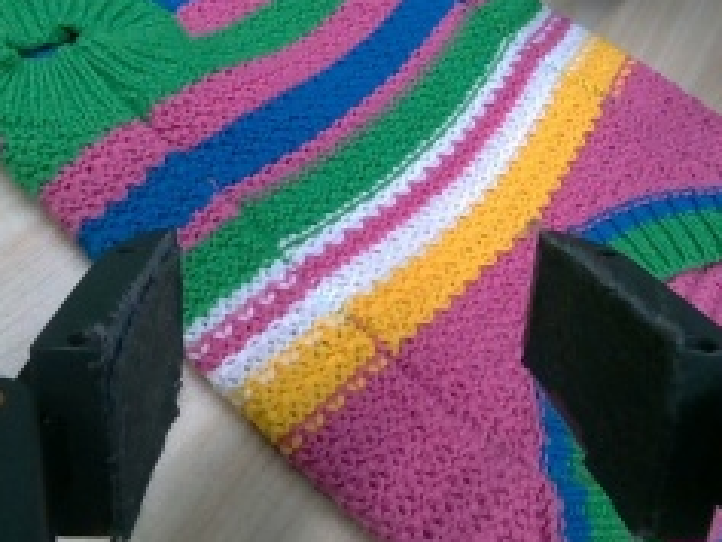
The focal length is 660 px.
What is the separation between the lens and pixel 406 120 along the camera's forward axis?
7.04 inches

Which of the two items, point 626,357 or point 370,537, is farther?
point 370,537

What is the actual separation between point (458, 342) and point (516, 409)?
0.72 inches

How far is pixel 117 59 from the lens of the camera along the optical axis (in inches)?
6.10

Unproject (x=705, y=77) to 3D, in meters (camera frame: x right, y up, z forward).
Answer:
(0.116, 0.066, 0.231)

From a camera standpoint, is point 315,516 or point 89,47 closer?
point 315,516

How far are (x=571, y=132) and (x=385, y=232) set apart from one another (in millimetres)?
69

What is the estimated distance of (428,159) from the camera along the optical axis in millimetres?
175

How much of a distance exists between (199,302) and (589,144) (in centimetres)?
11.9

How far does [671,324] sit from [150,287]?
2.38 inches

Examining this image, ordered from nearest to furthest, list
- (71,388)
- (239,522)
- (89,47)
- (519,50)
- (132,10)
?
(71,388) → (239,522) → (89,47) → (132,10) → (519,50)

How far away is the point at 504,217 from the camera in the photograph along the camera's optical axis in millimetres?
172

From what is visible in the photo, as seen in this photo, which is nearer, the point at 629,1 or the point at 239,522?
the point at 239,522

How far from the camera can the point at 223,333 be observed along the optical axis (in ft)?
0.453

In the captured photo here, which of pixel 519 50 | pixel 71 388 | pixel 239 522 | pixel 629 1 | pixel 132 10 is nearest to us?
pixel 71 388

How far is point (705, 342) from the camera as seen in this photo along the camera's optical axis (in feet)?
0.240

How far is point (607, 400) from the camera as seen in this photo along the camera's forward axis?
3.29 inches

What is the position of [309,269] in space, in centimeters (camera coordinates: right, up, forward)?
(-1.2, 0.0, 14.9)

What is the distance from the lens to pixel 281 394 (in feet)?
0.443

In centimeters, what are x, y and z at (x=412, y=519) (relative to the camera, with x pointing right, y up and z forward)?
(1.0, -4.7, 13.0)

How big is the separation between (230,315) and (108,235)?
33 millimetres

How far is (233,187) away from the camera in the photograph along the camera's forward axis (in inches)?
6.08

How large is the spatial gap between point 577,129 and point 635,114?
21 millimetres
